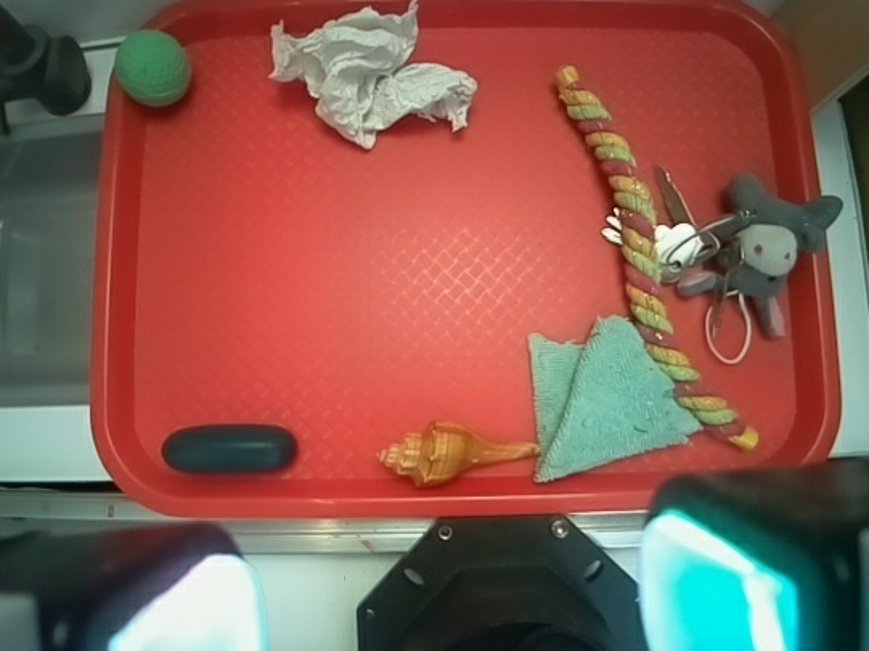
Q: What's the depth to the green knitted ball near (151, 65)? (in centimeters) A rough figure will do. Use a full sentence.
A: In this image, the depth of the green knitted ball near (151, 65) is roughly 27 cm.
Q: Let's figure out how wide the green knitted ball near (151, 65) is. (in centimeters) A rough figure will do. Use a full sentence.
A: For the green knitted ball near (151, 65), the width is 4 cm.
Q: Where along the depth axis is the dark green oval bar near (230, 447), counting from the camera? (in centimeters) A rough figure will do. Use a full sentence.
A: Seen from the camera, the dark green oval bar near (230, 447) lies at a depth of 26 cm.
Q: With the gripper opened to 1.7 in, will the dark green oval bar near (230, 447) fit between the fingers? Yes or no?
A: yes
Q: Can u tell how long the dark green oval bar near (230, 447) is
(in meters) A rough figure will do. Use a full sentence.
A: The span of the dark green oval bar near (230, 447) along its longest direction is 0.07 m.
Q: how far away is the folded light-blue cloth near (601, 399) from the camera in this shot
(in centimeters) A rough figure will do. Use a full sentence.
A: The folded light-blue cloth near (601, 399) sits 27 cm from the camera.
